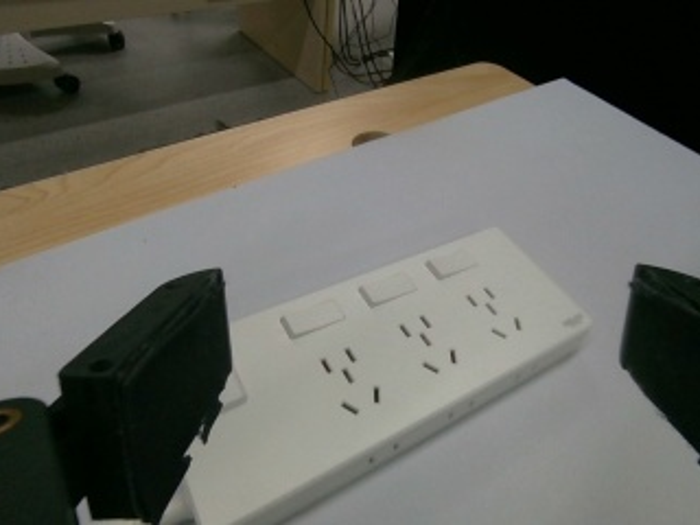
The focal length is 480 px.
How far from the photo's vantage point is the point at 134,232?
300 millimetres

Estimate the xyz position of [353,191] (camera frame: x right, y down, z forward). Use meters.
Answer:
(0.003, -0.052, 0.346)

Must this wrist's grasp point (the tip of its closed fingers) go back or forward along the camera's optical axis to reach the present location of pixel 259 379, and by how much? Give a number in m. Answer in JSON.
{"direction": "forward", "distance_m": 0.098}

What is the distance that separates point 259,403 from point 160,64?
6.106 ft

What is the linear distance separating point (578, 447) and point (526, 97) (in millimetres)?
363

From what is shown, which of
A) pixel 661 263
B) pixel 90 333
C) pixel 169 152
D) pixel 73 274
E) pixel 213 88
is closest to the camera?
pixel 90 333

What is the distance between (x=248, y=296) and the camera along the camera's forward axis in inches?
10.78

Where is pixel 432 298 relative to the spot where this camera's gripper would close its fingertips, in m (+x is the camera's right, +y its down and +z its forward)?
(0.028, 0.012, 0.138)

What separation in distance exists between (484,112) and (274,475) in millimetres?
377

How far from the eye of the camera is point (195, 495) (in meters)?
0.178

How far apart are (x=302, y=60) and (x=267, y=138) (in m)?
1.459

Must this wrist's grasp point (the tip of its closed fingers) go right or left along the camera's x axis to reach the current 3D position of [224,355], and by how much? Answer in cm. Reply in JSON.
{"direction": "left", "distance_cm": 4.0}

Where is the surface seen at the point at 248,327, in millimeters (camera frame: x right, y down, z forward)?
(-48, 31, 229)

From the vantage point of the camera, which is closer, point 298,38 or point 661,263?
point 661,263

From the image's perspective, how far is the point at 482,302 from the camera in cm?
25.2

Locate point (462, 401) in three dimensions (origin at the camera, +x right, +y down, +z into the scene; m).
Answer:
(0.052, 0.064, 0.217)

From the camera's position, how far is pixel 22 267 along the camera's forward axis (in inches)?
10.76

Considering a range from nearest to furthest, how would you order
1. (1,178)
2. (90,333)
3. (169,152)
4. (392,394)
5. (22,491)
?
(22,491) < (392,394) < (90,333) < (169,152) < (1,178)

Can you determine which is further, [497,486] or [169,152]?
[169,152]

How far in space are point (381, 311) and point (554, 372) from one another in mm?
104

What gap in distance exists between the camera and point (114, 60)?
1.743 metres

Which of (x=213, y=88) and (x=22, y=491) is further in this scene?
(x=213, y=88)

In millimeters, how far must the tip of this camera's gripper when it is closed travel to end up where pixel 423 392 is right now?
115

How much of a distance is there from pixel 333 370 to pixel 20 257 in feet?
0.730

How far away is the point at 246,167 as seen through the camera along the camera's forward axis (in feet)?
1.277

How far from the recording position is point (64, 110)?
1.503 m

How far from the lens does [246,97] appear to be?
1657 millimetres
